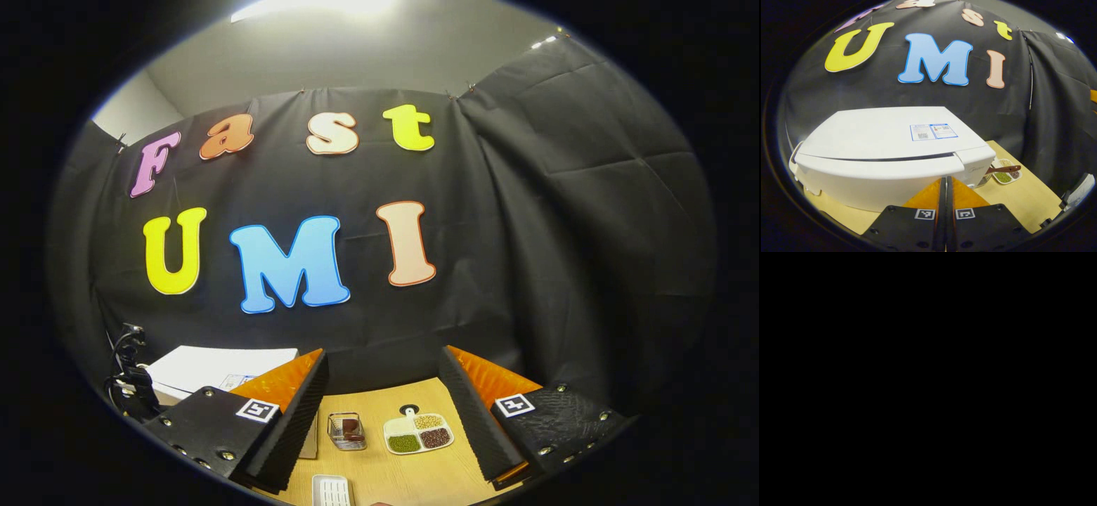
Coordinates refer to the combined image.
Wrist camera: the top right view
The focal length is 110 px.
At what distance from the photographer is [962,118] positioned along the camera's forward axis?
61.1 centimetres

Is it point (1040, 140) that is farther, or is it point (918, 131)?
point (1040, 140)

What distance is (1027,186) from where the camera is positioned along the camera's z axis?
0.937ft

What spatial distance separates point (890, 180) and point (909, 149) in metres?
0.062

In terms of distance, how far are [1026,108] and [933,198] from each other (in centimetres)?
99.9

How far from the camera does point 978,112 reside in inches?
24.39

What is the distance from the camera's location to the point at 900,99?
1.594 feet

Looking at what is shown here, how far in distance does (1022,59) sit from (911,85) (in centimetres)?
91.1

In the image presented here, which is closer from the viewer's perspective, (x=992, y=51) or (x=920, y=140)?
(x=920, y=140)

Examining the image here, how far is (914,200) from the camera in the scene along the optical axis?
8.4 cm

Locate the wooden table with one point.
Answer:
[1022,199]

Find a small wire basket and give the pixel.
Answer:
(983, 180)

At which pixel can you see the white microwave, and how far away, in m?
[885,140], 0.187 m

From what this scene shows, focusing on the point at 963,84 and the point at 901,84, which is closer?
the point at 901,84

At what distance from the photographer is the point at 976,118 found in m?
0.632

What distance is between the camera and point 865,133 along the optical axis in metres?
0.204

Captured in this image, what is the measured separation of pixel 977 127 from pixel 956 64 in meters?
0.445

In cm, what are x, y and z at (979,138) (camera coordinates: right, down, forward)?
(10.1, 2.8, 20.5)

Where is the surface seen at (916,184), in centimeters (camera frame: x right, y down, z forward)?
(-2.0, 9.1, 13.6)

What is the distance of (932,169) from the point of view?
5.33 inches
